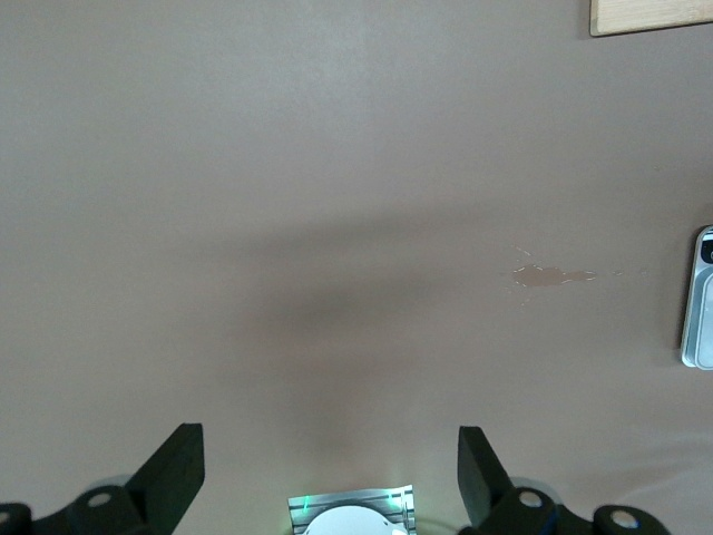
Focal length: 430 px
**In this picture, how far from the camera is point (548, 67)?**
Estimated at 49.1 centimetres.

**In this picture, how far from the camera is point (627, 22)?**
Estimated at 47.8 centimetres.

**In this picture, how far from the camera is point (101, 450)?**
Estimated at 62.8 centimetres.

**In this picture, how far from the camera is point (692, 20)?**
Estimated at 48.1 centimetres.

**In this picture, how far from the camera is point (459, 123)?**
Estimated at 50.6 centimetres.

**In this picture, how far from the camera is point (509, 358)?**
Estimated at 60.6 centimetres.

